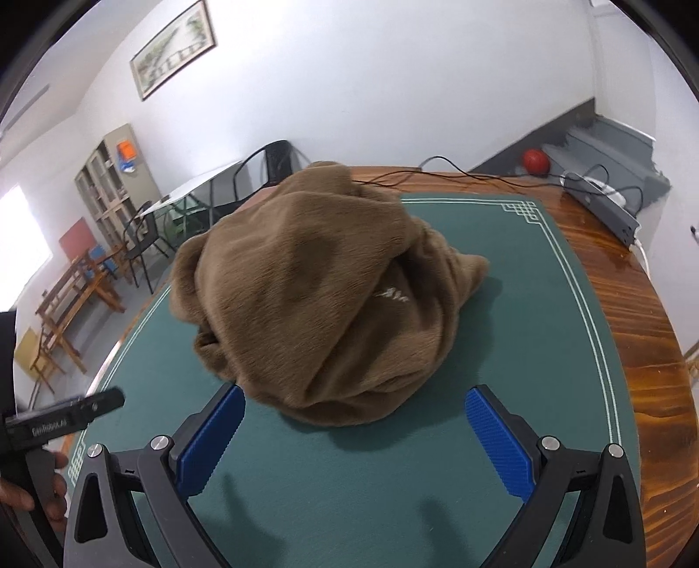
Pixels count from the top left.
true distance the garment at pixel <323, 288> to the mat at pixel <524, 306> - 23 centimetres.
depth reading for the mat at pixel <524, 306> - 26 centimetres.
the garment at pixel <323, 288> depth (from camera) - 17 centimetres.
